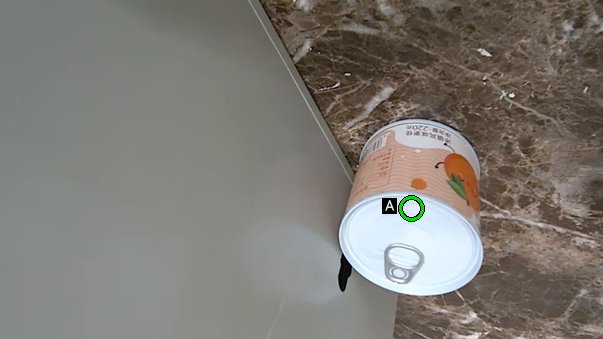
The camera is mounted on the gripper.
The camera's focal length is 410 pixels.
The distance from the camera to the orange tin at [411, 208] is 208 millimetres.
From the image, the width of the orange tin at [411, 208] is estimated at 67 millimetres.
